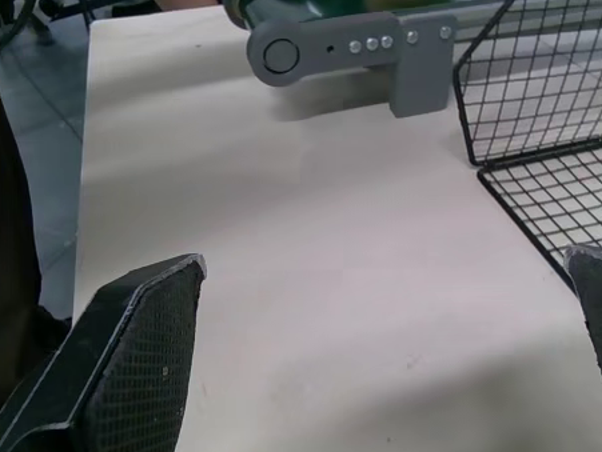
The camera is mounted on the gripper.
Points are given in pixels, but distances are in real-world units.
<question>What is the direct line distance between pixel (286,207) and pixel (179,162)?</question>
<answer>Around 0.088 m</answer>
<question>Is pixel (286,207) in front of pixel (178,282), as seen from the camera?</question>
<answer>No</answer>
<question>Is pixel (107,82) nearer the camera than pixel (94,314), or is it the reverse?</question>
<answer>Pixel (94,314)</answer>
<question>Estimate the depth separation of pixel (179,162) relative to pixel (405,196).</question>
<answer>Around 0.046 m</answer>
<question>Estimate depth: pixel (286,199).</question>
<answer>Around 0.308 m</answer>
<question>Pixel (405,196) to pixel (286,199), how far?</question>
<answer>Around 0.068 m</answer>
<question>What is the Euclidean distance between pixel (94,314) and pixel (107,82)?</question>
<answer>Around 0.426 m</answer>
